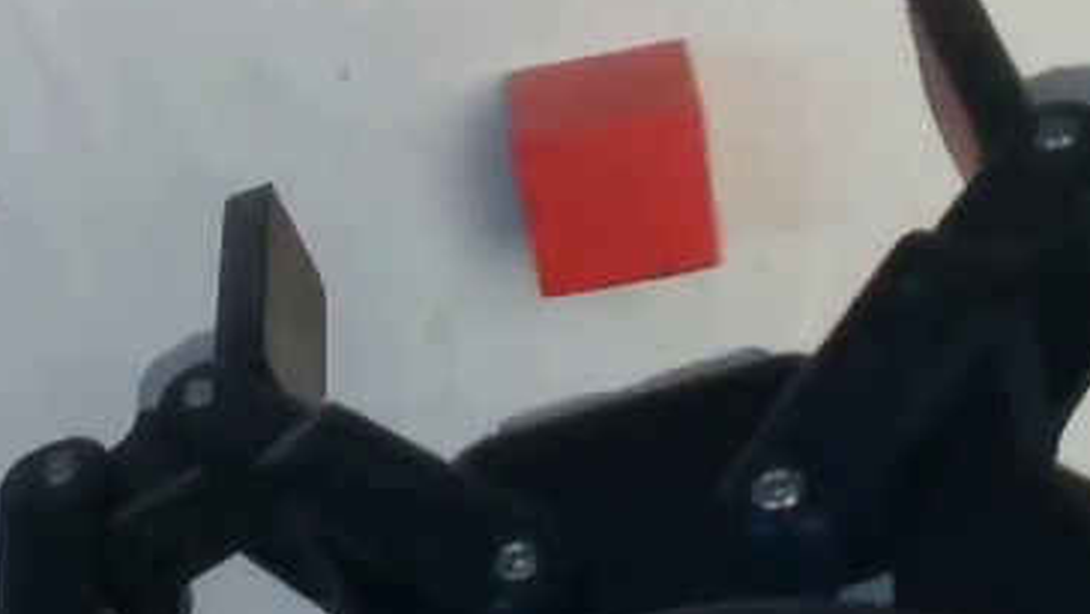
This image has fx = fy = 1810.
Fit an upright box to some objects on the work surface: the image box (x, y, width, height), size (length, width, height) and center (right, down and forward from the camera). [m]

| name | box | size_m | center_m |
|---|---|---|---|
| red cube | [509, 42, 213, 255] | [0.050, 0.048, 0.051] | [0.018, -0.040, 0.503] |

